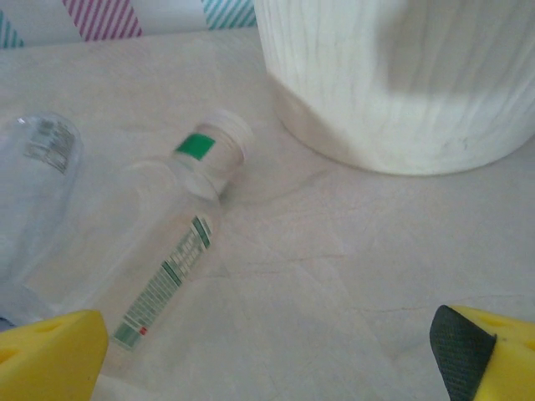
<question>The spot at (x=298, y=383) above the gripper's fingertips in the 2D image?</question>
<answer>No.</answer>
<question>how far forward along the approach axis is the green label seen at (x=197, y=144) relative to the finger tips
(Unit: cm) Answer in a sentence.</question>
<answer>Depth-wise, along the approach, the green label seen at (x=197, y=144) lies in front of the fingers by 12.7 cm.</answer>
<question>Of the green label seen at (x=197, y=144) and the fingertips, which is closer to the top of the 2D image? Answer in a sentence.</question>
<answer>The green label seen at (x=197, y=144) is nearer the top of the 2D image than the fingertips.</answer>
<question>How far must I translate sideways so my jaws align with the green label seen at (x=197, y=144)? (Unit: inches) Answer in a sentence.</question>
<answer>The side offset from the fingertips to the green label seen at (x=197, y=144) works out to 1.7 in left.</answer>
